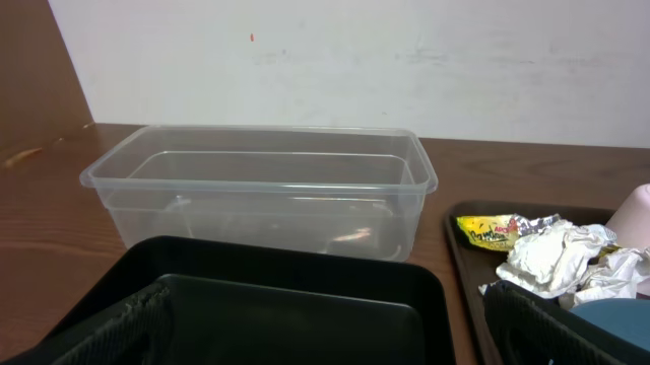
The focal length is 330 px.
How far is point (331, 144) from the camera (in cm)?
38.7
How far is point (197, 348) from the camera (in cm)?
25.1
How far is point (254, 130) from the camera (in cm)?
39.3
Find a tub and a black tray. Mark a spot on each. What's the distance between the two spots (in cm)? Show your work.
Tub: at (265, 188), depth: about 28.4 cm
Black tray: at (296, 305), depth: about 28.6 cm
Offset across the image: about 10.6 cm
Depth offset = 28.6 - 28.4 = 0.2 cm
Distance = sqrt(offset across the image^2 + depth offset^2) = sqrt(10.6^2 + 0.2^2) = 10.6 cm
